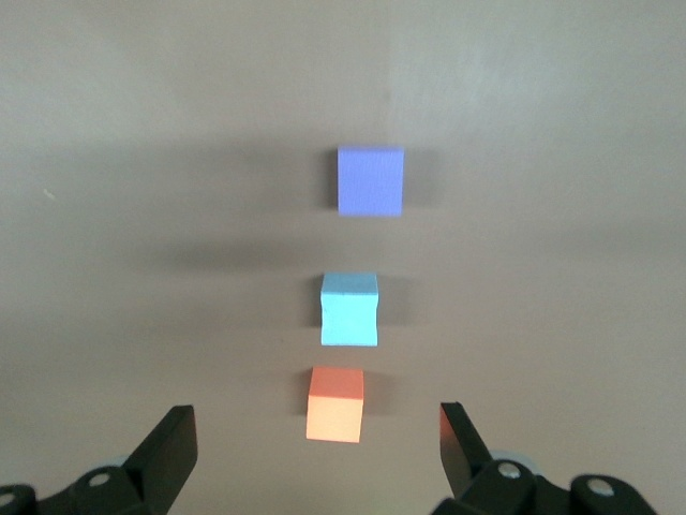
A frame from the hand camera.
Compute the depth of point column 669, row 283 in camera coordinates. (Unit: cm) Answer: About 46.3 centimeters.
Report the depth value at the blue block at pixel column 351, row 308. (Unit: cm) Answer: It's about 41.7 centimeters away.
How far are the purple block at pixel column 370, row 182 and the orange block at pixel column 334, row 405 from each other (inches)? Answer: 9.8 inches
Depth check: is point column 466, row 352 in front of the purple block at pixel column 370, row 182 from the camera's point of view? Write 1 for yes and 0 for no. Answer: 0
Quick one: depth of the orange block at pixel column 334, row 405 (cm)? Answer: Roughly 46.1 centimeters from the viewpoint.
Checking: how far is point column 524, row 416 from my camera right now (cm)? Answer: Looks like 53.1 centimeters.
